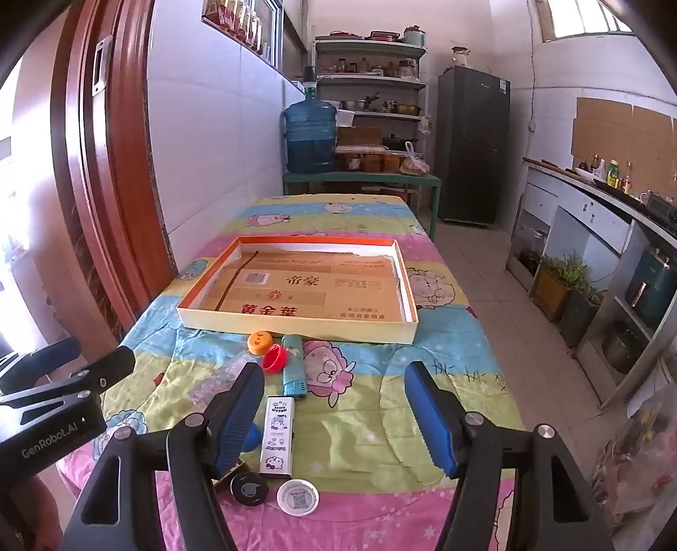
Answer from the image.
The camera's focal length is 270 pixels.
Operator: Work out how far the spot at column 168, row 270 is from the camera's viewpoint.
Robot: The depth of the spot at column 168, row 270 is 0.414 m.
Operator: Roughly how far is the spot at column 499, row 324 from the spot at column 541, row 175 in the actual scene?
Robot: The spot at column 541, row 175 lies at a distance from the spot at column 499, row 324 of about 0.868 m.
Operator: What's the distance to the spot at column 449, row 192 from the camera position?
Robot: The estimated depth of the spot at column 449, row 192 from the camera is 2.077 m.
Operator: I want to know how far the spot at column 541, row 175 is from the camera.
Robot: Looking through the camera, the spot at column 541, row 175 is about 1.068 m away.
Operator: Range to the spot at column 499, row 324?
Robot: The depth of the spot at column 499, row 324 is 1.079 m.
Operator: How far do you reckon the spot at column 168, row 270 is from the spot at column 298, row 283?
Robot: Going straight from the spot at column 168, row 270 to the spot at column 298, row 283 covers 0.256 m.
Operator: How far into the scene is the spot at column 454, row 203, counting from the camera?
Robot: The spot at column 454, row 203 lies at roughly 2.121 m from the camera.
